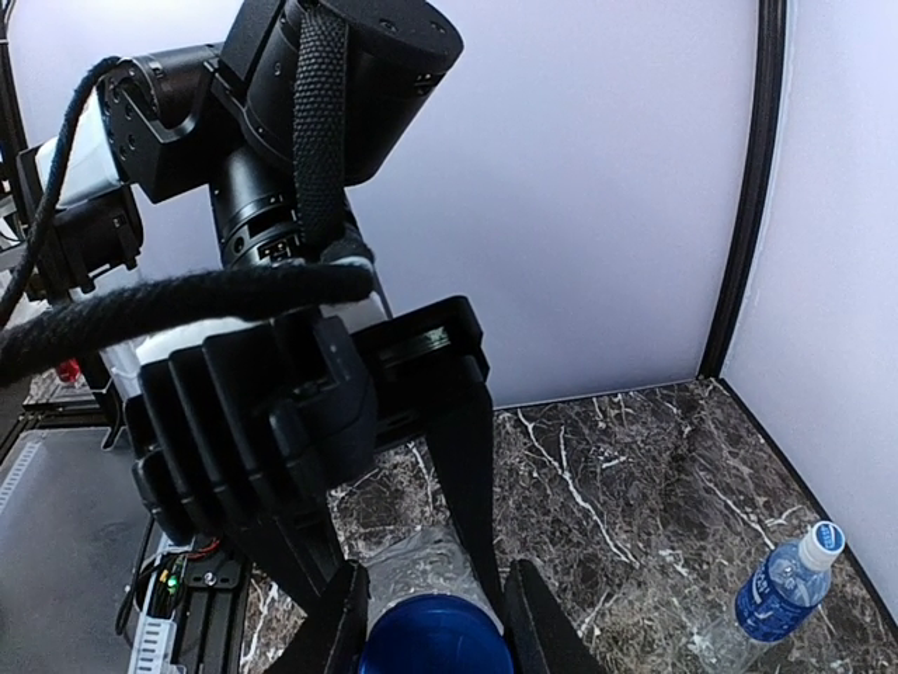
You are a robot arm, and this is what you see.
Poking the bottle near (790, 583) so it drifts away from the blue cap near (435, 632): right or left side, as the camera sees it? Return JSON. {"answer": "left"}
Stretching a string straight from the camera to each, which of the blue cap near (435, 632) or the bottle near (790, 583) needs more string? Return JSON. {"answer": "the bottle"}
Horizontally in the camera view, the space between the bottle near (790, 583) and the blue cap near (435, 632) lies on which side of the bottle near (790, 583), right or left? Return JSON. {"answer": "left"}
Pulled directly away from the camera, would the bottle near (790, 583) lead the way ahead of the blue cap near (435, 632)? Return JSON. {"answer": "yes"}
